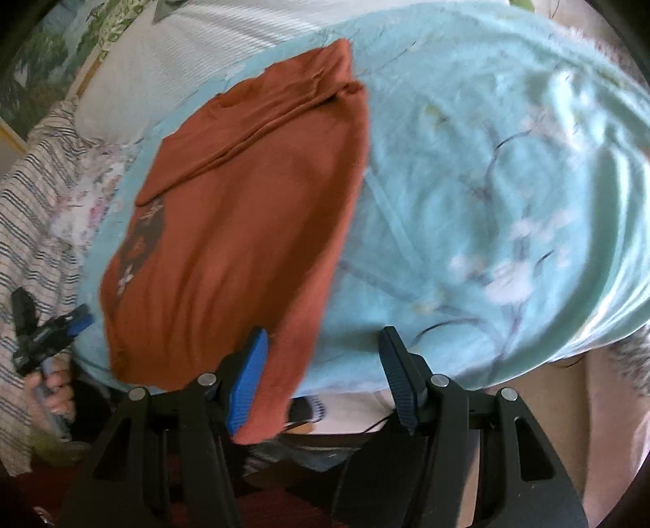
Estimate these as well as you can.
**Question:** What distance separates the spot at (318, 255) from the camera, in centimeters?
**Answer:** Close to 14.3 cm.

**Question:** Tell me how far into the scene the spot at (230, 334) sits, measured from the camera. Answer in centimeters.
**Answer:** Close to 16.4 cm.

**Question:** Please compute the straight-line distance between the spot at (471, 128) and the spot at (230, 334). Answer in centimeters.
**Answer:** About 22.7 cm apart.

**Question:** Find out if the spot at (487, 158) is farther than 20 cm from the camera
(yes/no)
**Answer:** No.

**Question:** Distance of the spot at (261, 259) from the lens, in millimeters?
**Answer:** It's roughly 168 mm from the lens.

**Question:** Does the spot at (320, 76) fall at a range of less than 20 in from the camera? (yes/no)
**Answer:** Yes.

